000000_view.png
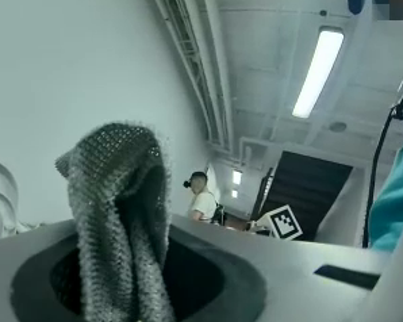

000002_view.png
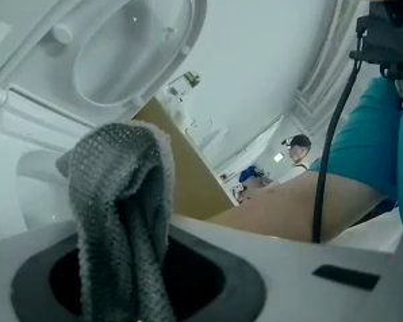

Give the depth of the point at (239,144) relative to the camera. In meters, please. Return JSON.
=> {"estimate_m": 3.55}
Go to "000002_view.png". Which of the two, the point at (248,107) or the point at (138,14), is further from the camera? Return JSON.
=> {"estimate": "point at (248,107)"}
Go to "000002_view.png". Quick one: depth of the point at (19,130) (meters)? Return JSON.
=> {"estimate_m": 0.24}
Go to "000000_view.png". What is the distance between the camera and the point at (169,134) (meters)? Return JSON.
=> {"estimate_m": 2.20}
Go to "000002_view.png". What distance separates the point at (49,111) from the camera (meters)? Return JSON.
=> {"estimate_m": 0.30}
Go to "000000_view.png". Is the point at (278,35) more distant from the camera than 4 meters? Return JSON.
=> {"estimate": false}
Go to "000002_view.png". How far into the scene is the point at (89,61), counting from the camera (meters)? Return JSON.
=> {"estimate_m": 0.36}
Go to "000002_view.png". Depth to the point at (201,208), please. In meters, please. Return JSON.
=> {"estimate_m": 0.49}
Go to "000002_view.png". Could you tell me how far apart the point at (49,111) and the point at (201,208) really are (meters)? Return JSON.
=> {"estimate_m": 0.39}
